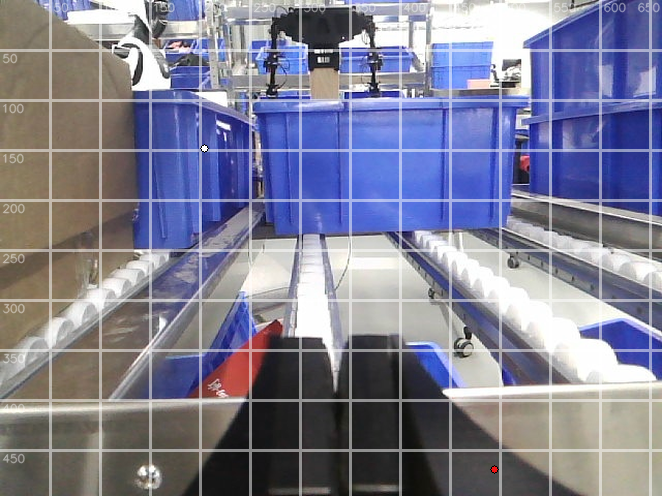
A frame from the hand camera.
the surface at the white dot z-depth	0.62 meters
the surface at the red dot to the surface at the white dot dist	0.59 meters
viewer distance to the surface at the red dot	0.07 meters
